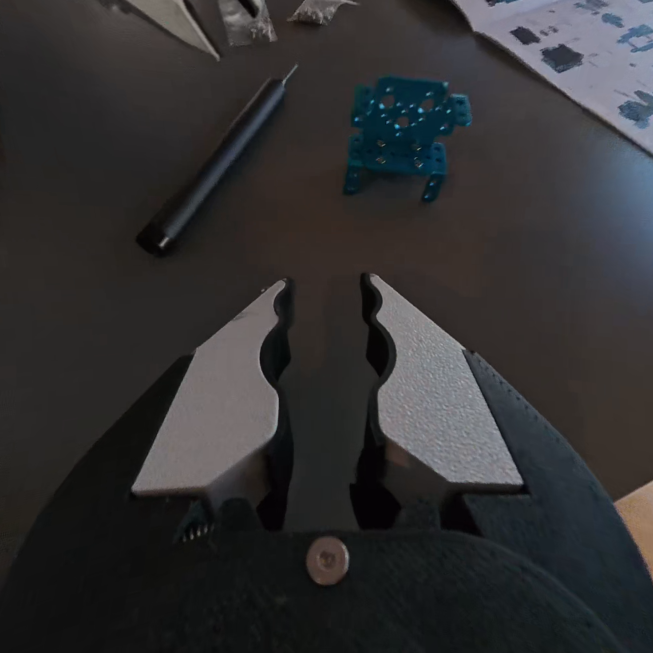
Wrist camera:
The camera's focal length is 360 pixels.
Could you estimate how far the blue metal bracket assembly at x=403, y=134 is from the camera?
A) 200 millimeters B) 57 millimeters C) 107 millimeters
A) 200 millimeters
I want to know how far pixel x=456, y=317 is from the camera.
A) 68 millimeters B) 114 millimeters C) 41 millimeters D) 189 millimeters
D) 189 millimeters
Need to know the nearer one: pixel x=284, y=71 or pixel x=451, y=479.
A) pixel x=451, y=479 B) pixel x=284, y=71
A) pixel x=451, y=479
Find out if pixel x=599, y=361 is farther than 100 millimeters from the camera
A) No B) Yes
B) Yes
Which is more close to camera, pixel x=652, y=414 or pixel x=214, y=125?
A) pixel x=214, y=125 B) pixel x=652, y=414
B) pixel x=652, y=414
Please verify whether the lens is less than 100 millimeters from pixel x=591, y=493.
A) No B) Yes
B) Yes
